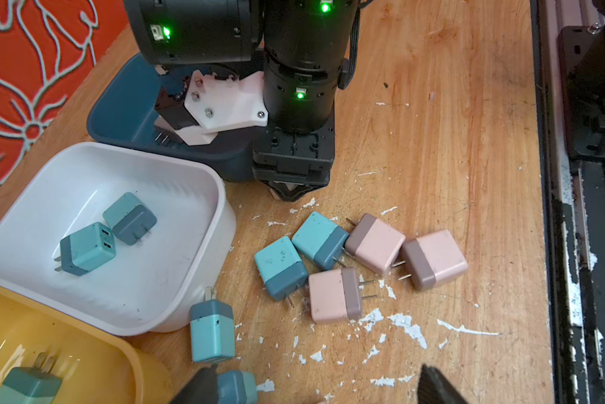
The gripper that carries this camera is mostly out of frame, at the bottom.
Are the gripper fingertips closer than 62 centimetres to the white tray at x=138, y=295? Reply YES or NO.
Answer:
YES
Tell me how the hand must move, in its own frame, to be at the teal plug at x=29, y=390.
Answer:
left: 25.8 centimetres / down: 16.9 centimetres / forward: 11.1 centimetres
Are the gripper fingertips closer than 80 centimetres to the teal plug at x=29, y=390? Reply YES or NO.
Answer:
YES
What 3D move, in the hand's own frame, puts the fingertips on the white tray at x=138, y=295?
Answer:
left: 19.1 centimetres / down: 13.5 centimetres / forward: 19.0 centimetres
